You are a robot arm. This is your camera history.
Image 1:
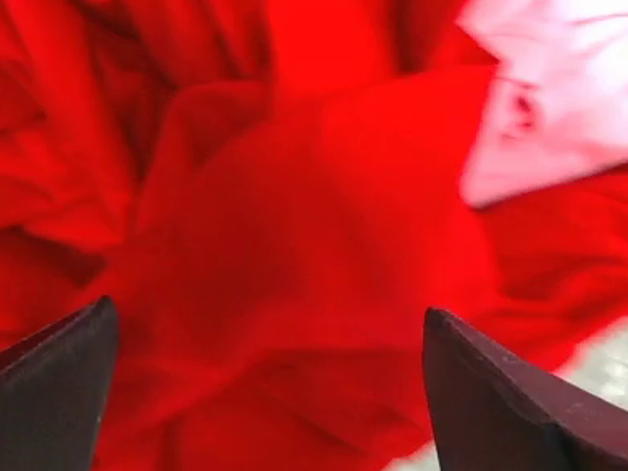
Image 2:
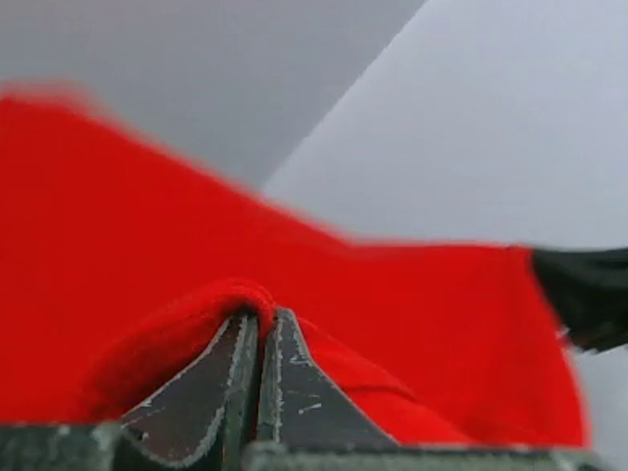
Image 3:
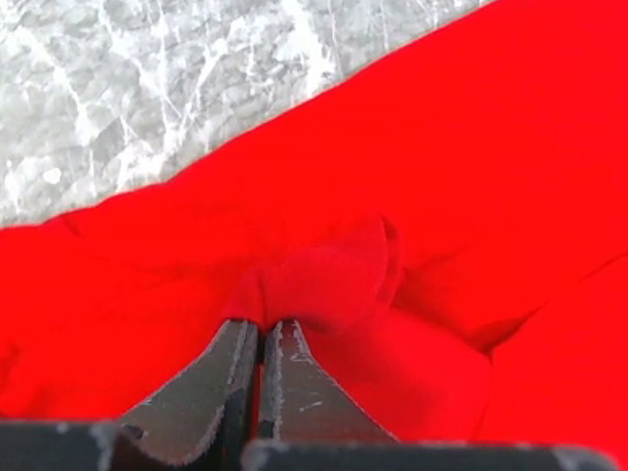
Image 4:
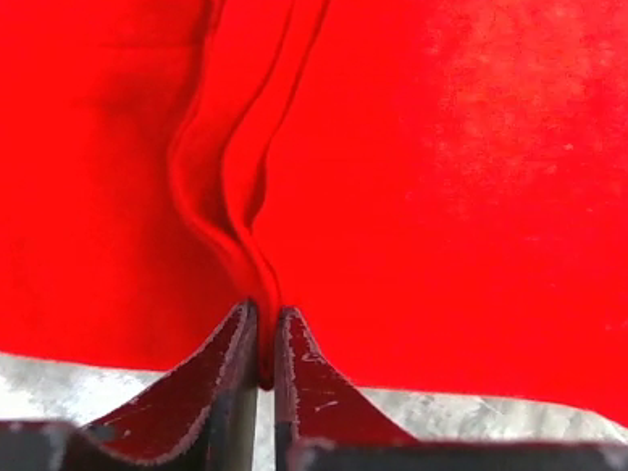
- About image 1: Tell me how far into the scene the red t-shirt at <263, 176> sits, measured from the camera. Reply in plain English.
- As far as I can tell, the red t-shirt at <263, 176> is 184 millimetres from the camera.
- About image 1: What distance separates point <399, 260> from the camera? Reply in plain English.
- From the lens, point <399, 260> is about 188 millimetres away.
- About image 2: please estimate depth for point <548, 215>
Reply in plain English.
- The z-distance from the camera to point <548, 215> is 867 millimetres.
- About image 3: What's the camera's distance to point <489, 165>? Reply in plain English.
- Along the camera's viewing axis, point <489, 165> is 338 millimetres out.
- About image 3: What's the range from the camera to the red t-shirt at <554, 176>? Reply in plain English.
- The red t-shirt at <554, 176> has a depth from the camera of 347 millimetres.
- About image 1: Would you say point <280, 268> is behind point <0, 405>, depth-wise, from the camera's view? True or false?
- true
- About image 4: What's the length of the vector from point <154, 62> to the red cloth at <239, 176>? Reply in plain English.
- The actual distance between point <154, 62> and the red cloth at <239, 176> is close to 34 millimetres.
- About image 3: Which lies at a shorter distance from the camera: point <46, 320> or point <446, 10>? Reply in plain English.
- From the camera's viewpoint, the closer of point <46, 320> and point <446, 10> is point <46, 320>.
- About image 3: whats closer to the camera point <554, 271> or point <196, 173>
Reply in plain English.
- Of point <554, 271> and point <196, 173>, the one in front from the camera's view is point <196, 173>.
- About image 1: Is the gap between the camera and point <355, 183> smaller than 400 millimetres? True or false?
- true
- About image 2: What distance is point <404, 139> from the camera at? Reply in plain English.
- In camera coordinates, point <404, 139> has a depth of 989 millimetres.
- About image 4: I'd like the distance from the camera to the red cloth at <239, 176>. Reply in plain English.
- The red cloth at <239, 176> appears at a camera distance of 160 millimetres.
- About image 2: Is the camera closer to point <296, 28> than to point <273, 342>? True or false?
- false
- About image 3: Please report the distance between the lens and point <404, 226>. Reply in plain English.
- Point <404, 226> has a depth from the camera of 322 millimetres.
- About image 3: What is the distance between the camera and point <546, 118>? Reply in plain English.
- The depth of point <546, 118> is 348 millimetres.
